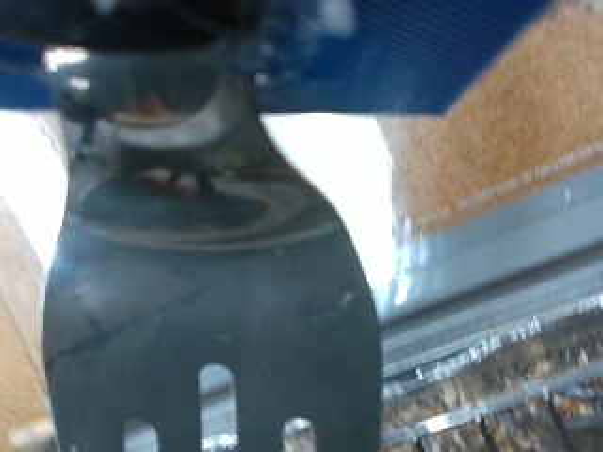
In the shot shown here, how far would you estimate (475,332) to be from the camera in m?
0.196

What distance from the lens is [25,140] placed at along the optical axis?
30.6 centimetres

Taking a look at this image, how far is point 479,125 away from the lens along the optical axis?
0.259 metres

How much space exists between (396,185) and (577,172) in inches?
3.62

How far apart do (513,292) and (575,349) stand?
2.7 cm

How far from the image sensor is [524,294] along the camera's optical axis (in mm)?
191

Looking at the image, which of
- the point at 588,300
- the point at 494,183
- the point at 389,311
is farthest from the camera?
the point at 494,183

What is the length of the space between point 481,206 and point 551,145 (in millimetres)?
71

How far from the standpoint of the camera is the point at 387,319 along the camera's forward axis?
21.3 centimetres

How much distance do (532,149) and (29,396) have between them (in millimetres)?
318

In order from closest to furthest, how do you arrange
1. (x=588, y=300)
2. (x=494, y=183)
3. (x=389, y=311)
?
(x=588, y=300) → (x=389, y=311) → (x=494, y=183)

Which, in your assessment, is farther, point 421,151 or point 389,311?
point 421,151

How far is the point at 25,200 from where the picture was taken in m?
0.316

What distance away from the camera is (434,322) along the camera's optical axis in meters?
0.203

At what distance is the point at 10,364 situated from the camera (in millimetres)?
350

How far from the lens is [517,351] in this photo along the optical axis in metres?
0.195

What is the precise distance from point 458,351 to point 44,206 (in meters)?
0.233

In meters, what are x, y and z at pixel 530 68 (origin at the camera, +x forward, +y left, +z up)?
(0.248, -0.094, 0.066)

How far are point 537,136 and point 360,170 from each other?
0.259ft

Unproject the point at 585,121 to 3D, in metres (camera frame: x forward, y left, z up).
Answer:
(0.250, -0.118, 0.044)

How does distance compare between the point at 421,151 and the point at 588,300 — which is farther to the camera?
the point at 421,151

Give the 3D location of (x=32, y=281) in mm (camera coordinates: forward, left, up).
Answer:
(330, 158, -33)

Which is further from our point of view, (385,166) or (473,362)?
(385,166)
